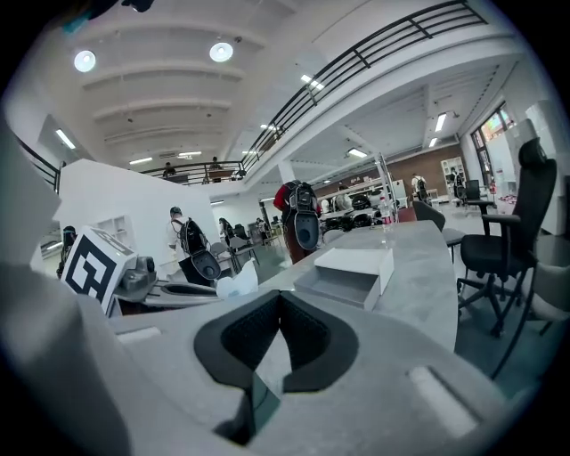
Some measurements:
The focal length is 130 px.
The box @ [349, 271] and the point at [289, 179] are 3.22 m apart.
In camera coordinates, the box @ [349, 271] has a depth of 0.37 m.
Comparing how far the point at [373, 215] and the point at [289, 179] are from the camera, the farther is the point at [289, 179].
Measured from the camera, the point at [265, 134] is 3.84 m away.
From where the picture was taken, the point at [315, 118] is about 2.15 m away.
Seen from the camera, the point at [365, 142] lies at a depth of 3.18 m.
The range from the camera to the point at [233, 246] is 3.26 m.
